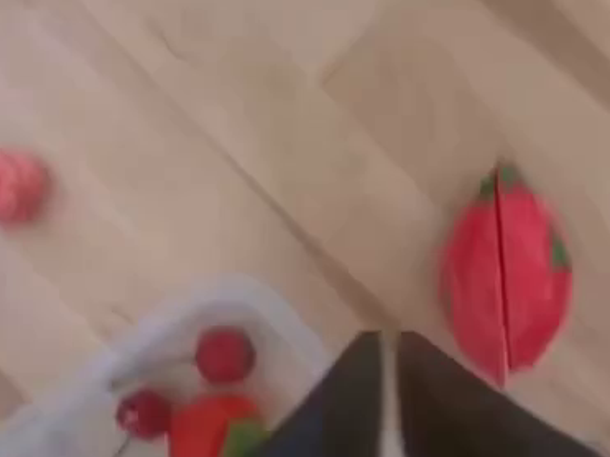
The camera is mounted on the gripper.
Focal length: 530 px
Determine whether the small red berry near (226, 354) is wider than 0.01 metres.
yes
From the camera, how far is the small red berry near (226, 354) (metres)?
about 0.216 metres
